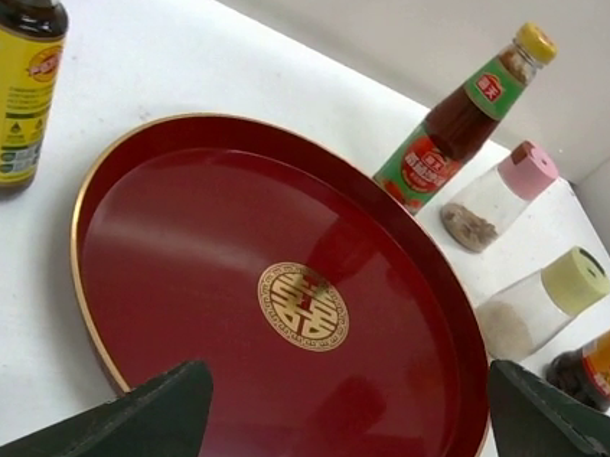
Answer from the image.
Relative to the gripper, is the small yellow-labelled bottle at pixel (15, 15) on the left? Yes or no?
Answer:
Yes.
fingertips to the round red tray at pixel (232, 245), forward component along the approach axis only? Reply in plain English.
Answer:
Around 18.7 centimetres forward.
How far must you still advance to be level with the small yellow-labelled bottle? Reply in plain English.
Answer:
The small yellow-labelled bottle is 15.2 centimetres ahead.
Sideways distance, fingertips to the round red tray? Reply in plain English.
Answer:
I'd say 8.2 centimetres left.
